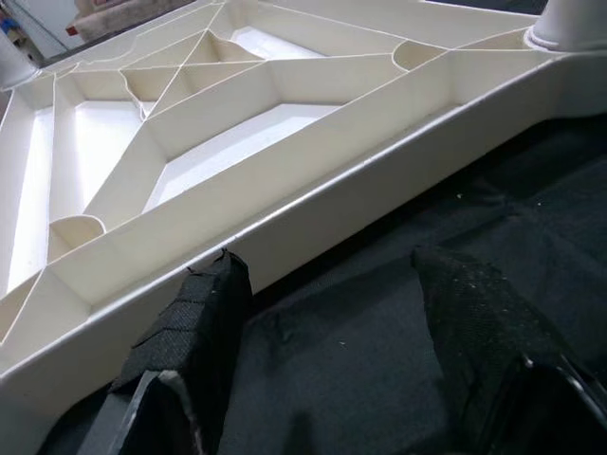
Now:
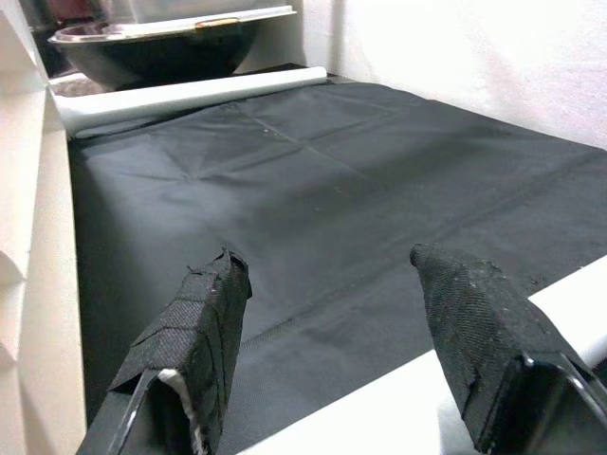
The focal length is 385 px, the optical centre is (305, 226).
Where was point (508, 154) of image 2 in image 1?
out of view
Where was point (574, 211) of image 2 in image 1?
out of view
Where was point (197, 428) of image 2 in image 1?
on the gripper
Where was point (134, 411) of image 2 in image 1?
on the gripper
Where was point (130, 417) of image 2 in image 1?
on the gripper
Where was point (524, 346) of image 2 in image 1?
on the gripper
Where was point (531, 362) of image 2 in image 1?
on the gripper
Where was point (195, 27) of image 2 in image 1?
out of view
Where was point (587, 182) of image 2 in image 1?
out of view
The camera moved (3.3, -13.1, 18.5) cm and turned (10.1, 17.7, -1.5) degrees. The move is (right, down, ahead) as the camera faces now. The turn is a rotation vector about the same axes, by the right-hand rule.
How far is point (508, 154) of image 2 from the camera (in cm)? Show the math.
Match in image 1: out of view, so can't triangulate
Estimated depth ≈ 43.2 cm
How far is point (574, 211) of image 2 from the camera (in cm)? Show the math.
Match in image 1: out of view, so can't triangulate
Estimated depth ≈ 32.8 cm
